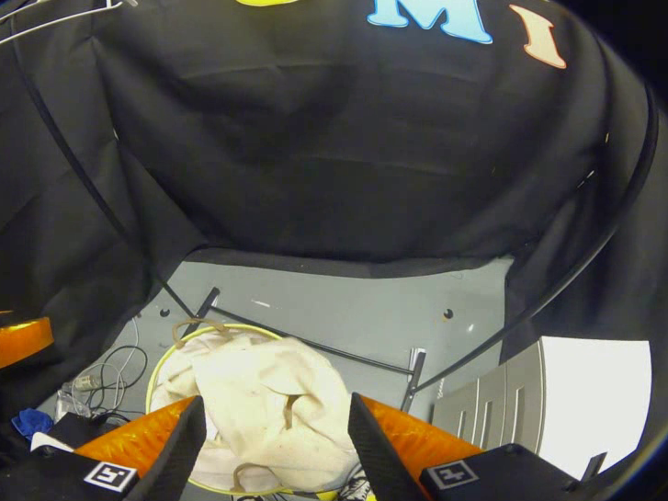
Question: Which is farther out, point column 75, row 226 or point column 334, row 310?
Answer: point column 334, row 310

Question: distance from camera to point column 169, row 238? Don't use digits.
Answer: one hundred nine centimetres

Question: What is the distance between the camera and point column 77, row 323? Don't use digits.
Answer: seventy-nine centimetres

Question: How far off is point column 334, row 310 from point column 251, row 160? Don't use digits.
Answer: sixty-eight centimetres

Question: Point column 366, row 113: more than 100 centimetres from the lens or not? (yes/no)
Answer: no

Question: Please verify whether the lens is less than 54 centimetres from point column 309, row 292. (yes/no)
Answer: no

